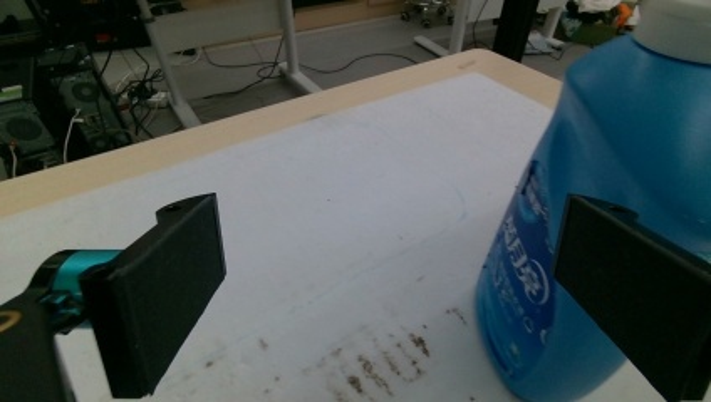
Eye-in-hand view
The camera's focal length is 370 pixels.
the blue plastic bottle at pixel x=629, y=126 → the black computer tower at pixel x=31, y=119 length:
1.553 metres.
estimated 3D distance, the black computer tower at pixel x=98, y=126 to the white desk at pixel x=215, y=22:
0.610 metres.
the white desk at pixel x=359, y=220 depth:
0.296 metres.
